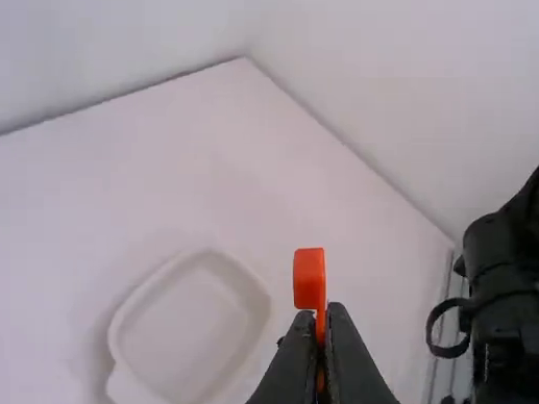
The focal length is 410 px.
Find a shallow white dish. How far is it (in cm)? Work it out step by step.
Position in the image: (187, 332)
Edge pixels: (131, 294), (234, 383)
Span in pixels = √((234 − 131)² + (383 − 294)²) = 136 px
True span ≈ 15.0 cm
Depth = focal length × true span ÷ span in pixels = 410 × 15.0 ÷ 136 = 45.2 cm
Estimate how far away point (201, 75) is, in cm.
83.2
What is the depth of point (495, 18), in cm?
75.5
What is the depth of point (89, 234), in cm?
48.0
